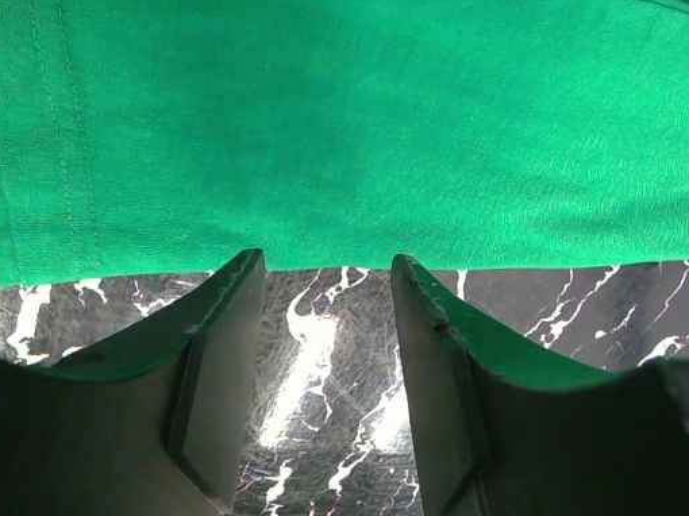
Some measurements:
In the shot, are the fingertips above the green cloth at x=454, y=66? No.
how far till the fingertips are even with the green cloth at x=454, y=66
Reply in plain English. The axial distance from the jaws to the green cloth at x=454, y=66 is 5.3 cm.
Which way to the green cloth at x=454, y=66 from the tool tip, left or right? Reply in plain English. To bring the tool in line with the green cloth at x=454, y=66, nudge it right.
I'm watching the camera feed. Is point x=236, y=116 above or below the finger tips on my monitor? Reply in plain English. Point x=236, y=116 appears above the finger tips in the photo.
